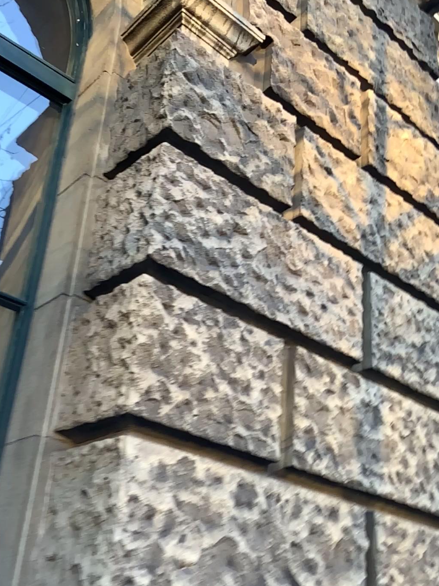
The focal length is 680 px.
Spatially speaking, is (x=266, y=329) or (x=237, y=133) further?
(x=237, y=133)

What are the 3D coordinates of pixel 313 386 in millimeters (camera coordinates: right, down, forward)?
(345, 344, 2506)

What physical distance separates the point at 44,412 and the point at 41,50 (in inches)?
94.9

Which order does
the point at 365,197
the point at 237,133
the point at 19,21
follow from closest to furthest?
the point at 237,133, the point at 365,197, the point at 19,21

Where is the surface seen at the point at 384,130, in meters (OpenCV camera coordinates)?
(0.82, -0.81, 3.52)

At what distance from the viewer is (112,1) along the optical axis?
3.05m

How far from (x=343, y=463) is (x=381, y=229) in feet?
3.90

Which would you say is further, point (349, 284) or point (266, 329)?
point (349, 284)

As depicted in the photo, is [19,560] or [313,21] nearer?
[19,560]

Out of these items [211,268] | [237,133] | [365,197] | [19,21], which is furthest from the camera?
[19,21]

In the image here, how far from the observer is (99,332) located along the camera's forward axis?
213 cm

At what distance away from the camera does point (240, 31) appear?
2.90 meters

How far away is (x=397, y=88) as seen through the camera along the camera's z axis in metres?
3.73

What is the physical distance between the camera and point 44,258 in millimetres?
2536

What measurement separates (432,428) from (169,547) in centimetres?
153

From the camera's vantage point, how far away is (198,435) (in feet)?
6.74

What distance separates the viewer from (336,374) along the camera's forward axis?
262 centimetres

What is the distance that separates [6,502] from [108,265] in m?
0.82

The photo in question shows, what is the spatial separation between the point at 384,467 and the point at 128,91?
1.76m

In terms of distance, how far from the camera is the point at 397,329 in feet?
9.99

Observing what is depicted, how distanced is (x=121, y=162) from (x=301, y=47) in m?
1.23

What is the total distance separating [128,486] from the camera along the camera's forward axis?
1.83 m

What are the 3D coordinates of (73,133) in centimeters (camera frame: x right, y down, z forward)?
(-59, -64, 277)
